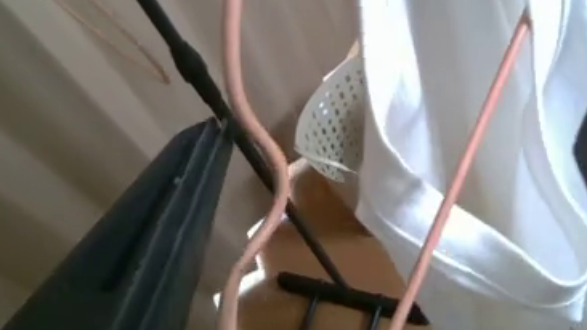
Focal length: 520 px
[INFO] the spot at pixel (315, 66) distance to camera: 1.51 m
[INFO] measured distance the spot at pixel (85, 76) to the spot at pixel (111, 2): 0.12 m
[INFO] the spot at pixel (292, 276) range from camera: 1.34 m
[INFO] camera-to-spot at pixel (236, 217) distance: 1.30 m
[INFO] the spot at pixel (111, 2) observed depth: 0.86 m
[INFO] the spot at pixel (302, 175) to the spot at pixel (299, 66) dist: 0.33 m
